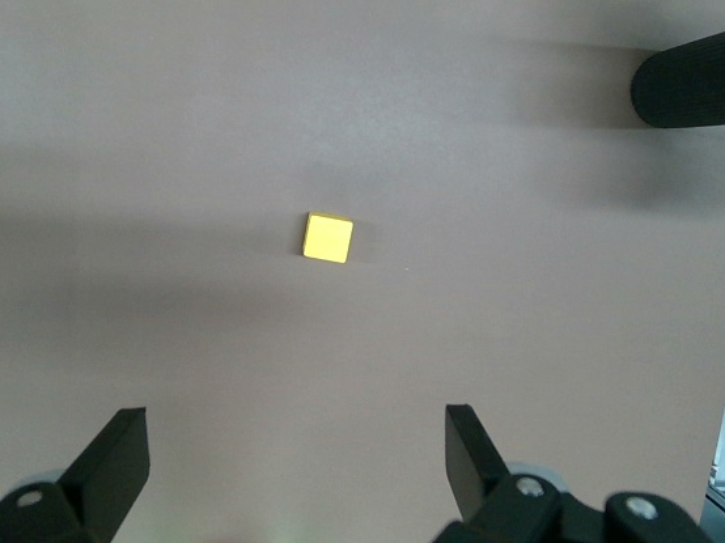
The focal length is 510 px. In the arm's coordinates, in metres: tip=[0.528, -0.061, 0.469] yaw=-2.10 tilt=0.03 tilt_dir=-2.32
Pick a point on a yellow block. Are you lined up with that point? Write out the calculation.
Yellow block: at (329, 232)
Where the gripper would land: (305, 237)
Error right in the picture: about 0.028 m
Error up in the picture: about 0.006 m
Picture right, in the arm's axes = (cos(yaw), sin(yaw)) = (cos(-2.10), sin(-2.10)) = (-0.505, -0.863)
Picture up, in the arm's axes = (-sin(yaw), cos(yaw)) = (0.863, -0.505)
Move = error right * picture right + error up * picture up = 0.028 * (-0.505, -0.863) + 0.006 * (0.863, -0.505) = (-0.009, -0.027) m
Goal = tip + move = (0.528, -0.061) + (-0.009, -0.027) = (0.519, -0.088) m
Distance to move = sqrt((-0.009)^2 + (-0.027)^2) = 0.028 m
Lined up (within 0.02 m)? 0.028 >= 0.02, so no
